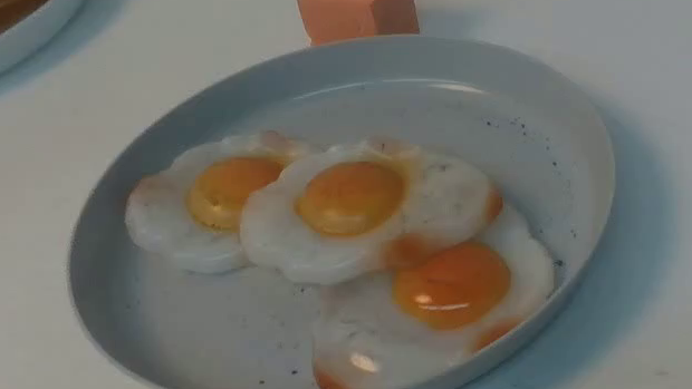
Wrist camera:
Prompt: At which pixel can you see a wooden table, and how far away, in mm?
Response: I don't see any wooden table in this image.

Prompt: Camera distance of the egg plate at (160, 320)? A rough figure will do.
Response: 341 mm.

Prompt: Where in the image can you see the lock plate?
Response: This photo doesn't show any lock plate.

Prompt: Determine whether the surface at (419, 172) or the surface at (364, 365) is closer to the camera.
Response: The surface at (364, 365).

